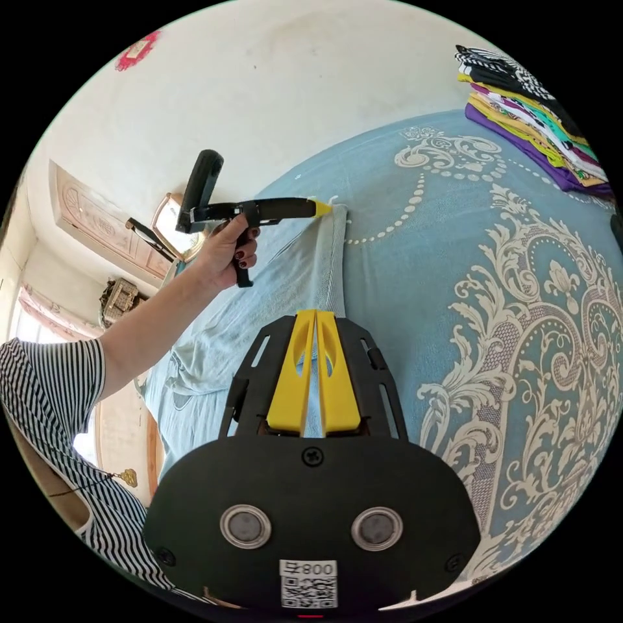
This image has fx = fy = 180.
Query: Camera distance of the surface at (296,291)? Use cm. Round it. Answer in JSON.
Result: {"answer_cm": 29}
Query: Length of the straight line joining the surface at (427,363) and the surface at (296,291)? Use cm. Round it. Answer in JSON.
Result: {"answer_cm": 21}
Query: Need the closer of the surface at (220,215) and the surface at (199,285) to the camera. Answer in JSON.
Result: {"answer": "surface at (220,215)"}
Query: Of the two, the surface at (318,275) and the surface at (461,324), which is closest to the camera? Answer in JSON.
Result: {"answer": "surface at (461,324)"}
